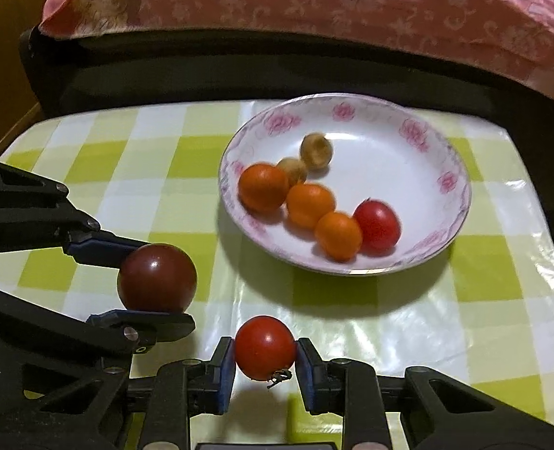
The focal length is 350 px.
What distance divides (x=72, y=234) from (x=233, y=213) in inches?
4.11

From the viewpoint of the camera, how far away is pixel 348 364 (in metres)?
0.100

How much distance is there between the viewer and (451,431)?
53mm

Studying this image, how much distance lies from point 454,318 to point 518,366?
0.188 ft

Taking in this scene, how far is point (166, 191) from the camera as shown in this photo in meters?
0.288

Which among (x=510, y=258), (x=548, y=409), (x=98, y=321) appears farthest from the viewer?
(x=510, y=258)

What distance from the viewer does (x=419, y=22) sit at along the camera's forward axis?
282 millimetres

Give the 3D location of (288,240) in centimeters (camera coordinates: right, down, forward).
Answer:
(0.8, 1.0, 24.0)

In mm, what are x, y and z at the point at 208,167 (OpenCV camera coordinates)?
(-58, -50, 303)

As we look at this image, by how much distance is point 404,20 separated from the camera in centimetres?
28.4

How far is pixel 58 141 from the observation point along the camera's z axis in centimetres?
34.1

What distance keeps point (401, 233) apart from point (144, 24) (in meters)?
0.335

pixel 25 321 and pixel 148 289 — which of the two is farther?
pixel 148 289

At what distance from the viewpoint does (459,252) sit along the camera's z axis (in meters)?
0.236

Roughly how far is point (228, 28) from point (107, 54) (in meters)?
0.155

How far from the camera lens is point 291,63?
1.082 feet

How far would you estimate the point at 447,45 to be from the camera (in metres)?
0.288

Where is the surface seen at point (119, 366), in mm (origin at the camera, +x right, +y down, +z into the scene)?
(-60, 52, 118)

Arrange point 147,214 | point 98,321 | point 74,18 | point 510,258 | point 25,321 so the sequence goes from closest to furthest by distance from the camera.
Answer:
point 25,321, point 98,321, point 510,258, point 147,214, point 74,18

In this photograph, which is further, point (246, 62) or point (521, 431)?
point (246, 62)

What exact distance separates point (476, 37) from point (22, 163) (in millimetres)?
493

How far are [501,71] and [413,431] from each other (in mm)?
352
